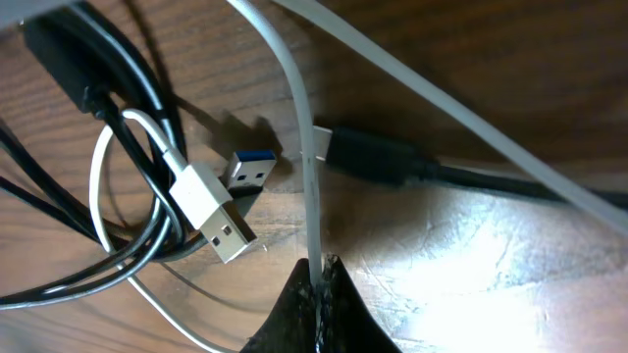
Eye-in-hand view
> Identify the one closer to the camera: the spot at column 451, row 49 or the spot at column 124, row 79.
The spot at column 451, row 49.
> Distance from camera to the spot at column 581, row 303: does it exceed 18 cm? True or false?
False.
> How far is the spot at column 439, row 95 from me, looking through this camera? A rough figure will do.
The spot at column 439, row 95 sits about 7 cm away.
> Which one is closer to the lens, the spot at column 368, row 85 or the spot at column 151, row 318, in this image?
Closer: the spot at column 368, row 85
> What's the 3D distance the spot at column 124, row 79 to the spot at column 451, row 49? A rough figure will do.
The distance is about 9 cm.
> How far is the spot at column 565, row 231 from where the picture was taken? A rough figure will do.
7 cm.
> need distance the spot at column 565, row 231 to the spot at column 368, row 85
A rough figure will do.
Just about 6 cm.
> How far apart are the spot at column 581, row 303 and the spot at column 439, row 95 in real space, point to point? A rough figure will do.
Estimated: 7 cm.
